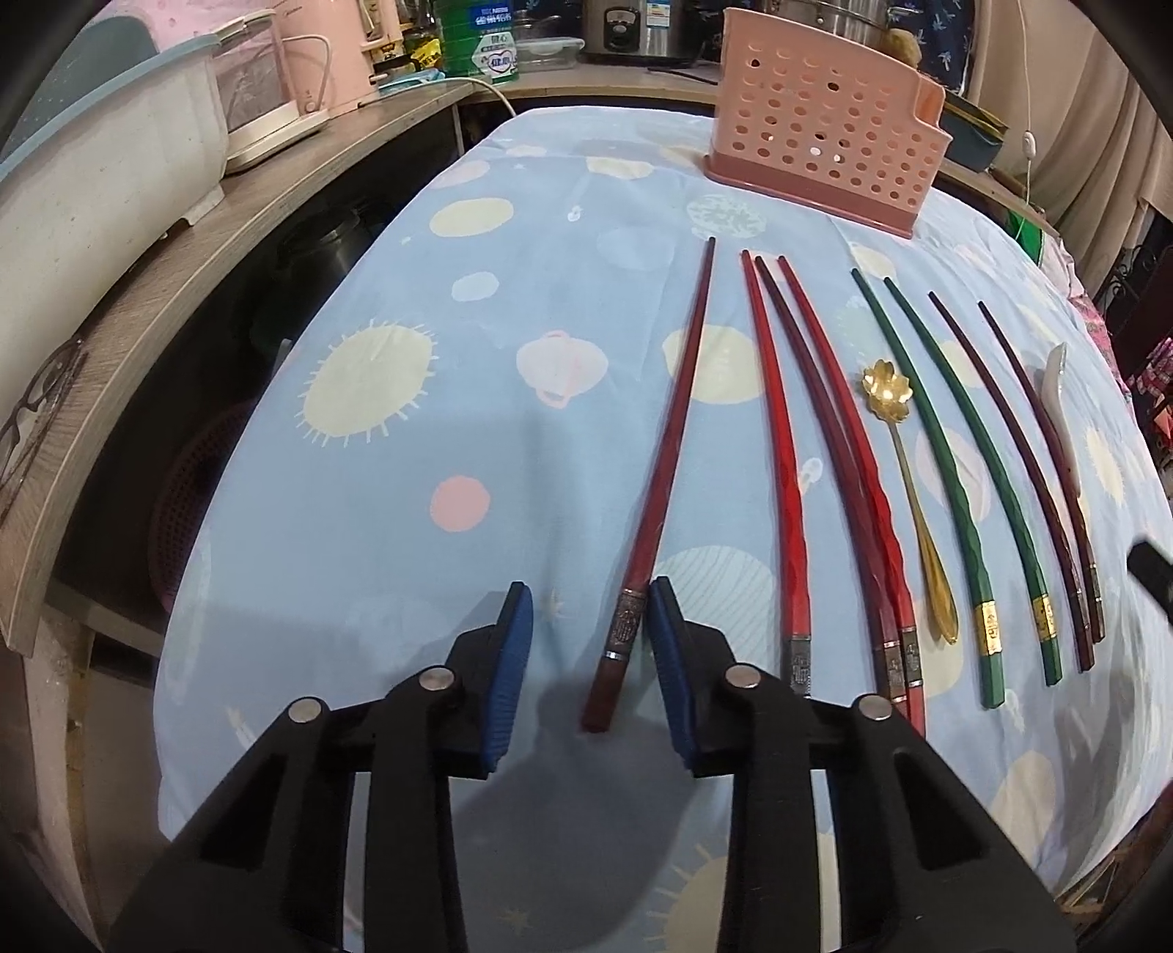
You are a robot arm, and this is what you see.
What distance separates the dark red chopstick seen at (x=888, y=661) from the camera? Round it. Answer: 11 cm
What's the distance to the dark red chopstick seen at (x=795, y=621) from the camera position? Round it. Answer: 12 cm
